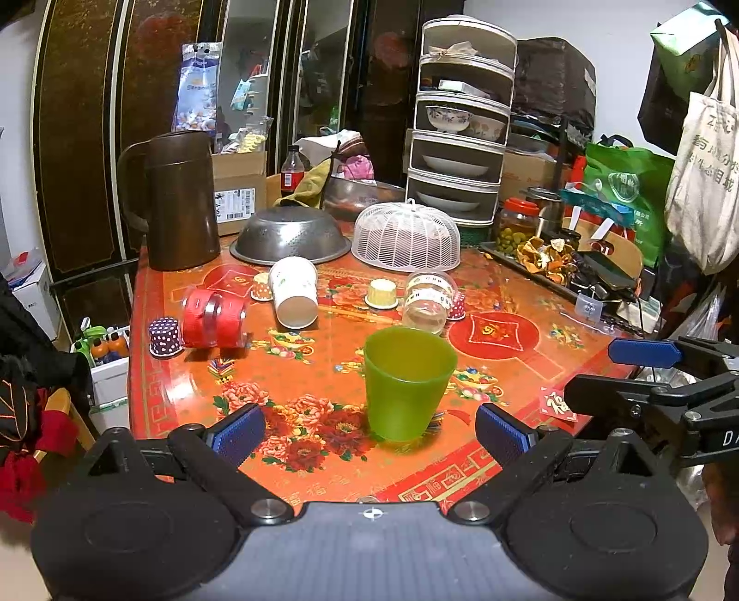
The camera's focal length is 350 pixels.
The upturned metal colander located at (291, 236) and the spot at pixel (317, 130): distance? -> About 85.5 cm.
Who's farther from the camera here, the spot at pixel (503, 314) or the white paper cup? -> The spot at pixel (503, 314).
How far does the camera sit from the red floral table located at (531, 370)? -> About 39.8 cm.
